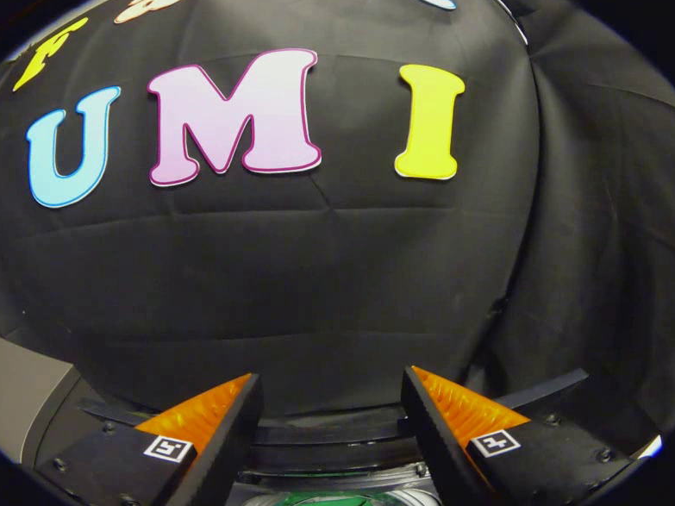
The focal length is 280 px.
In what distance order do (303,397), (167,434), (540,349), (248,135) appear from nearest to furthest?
(167,434)
(248,135)
(540,349)
(303,397)

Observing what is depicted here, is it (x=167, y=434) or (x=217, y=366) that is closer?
(x=167, y=434)

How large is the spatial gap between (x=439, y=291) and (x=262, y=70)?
686 millimetres

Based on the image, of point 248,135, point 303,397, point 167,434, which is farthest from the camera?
point 303,397

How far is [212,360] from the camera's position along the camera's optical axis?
1.998ft

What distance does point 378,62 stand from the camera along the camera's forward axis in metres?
0.46

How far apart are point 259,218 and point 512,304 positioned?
694mm

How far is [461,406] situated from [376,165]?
1.699ft

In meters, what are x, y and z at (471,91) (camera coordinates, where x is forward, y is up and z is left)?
(0.501, 0.437, -0.311)

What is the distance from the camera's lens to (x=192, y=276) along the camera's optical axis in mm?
546

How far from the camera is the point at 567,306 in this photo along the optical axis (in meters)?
0.51

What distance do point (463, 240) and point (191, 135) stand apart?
0.64m

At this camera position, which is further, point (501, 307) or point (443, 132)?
point (501, 307)

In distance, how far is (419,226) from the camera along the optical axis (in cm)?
59.1

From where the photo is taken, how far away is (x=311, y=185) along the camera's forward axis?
530mm

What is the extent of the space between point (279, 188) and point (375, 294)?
0.33m

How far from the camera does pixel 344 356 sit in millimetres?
658

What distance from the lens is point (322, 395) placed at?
0.69 meters

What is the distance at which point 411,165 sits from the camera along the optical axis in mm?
545

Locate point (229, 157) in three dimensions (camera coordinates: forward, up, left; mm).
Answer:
(485, 213, 204)

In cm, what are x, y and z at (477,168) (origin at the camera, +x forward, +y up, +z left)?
(56.6, 22.6, -31.9)

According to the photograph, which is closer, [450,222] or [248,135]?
[248,135]

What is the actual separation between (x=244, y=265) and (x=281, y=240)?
0.321 ft
